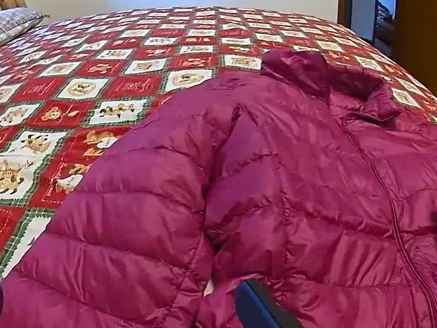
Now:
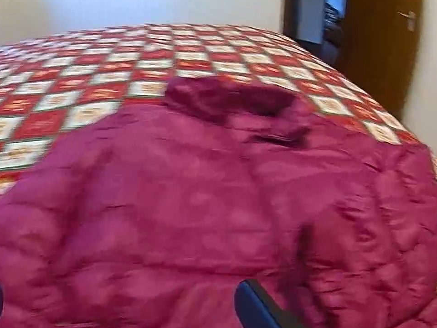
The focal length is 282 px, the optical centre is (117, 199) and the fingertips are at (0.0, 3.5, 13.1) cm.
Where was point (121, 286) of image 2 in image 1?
[288, 233]
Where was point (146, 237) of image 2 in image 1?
[298, 188]
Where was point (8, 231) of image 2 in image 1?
[145, 175]
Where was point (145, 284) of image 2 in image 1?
[307, 233]
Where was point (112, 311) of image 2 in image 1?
[283, 259]
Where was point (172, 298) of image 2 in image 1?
[329, 249]
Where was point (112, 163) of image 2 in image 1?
[242, 117]
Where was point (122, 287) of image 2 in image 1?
[289, 234]
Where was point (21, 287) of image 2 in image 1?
[165, 238]
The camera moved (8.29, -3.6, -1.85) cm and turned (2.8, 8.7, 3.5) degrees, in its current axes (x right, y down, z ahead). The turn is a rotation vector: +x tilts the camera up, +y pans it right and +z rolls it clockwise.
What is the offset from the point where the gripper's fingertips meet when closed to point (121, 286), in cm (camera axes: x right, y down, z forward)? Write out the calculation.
Same point in image 1: (288, 233)
Lens distortion: too large to triangulate
Depth ~ 18.8 cm
Right of the camera ~ 0.3 cm
Down from the camera ~ 6.0 cm
From the fingertips = (right, down, depth) - fingertips = (0.3, 6.0, 18.8) - (0.0, 3.5, 13.1) = (0.3, 2.5, 5.7) cm
Between the fingers? no
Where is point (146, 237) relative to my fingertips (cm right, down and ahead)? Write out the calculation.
Same point in image 1: (298, 188)
Lens distortion: too large to triangulate
Depth ~ 21.5 cm
Right of the camera = (x - centre x) * depth / focal length = (146 - 117) * 21.5 / 282 = 2.2 cm
Down from the camera = (y - centre y) * depth / focal length = (237 - 199) * 21.5 / 282 = 2.9 cm
From the fingertips = (right, down, depth) - fingertips = (2.2, 2.9, 21.5) - (0.0, 3.5, 13.1) = (2.2, -0.6, 8.4) cm
Between the fingers? no
